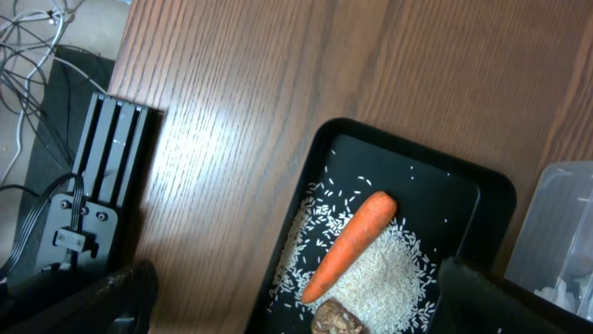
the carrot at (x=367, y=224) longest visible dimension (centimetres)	14
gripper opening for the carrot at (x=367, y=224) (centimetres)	3
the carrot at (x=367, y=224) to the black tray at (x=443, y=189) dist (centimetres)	9
